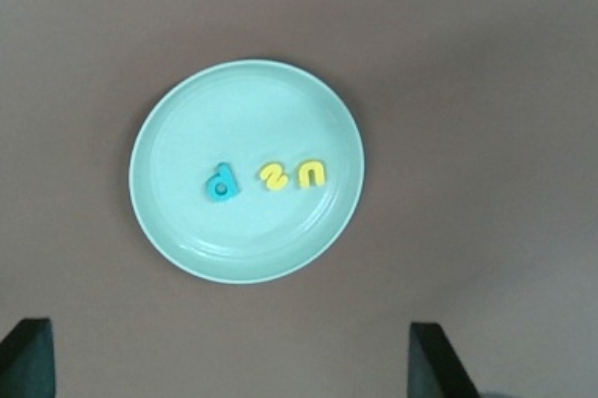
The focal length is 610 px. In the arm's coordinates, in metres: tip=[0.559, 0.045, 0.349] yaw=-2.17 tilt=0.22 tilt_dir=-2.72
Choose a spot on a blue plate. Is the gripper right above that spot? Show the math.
Blue plate: pixel (247, 160)
Spot straight below the gripper: (180, 96)
Gap right in the picture ≈ 0.055 m
Gap up in the picture ≈ -0.062 m
Picture right, in the arm's axes = (cos(yaw), sin(yaw)) = (cos(-2.17), sin(-2.17)) = (-0.564, -0.826)
Picture up, in the arm's axes = (-sin(yaw), cos(yaw)) = (0.826, -0.564)
Move = gap right * picture right + gap up * picture up = 0.055 * (-0.564, -0.826) + (-0.062) * (0.826, -0.564) = (-0.082, -0.010) m
New position = tip + move = (0.559, 0.045) + (-0.082, -0.010) = (0.477, 0.035) m
Length of the move = sqrt((-0.082)^2 + (-0.010)^2) = 0.083 m
Lined up (within 0.02 m)? 0.083 >= 0.02, so no
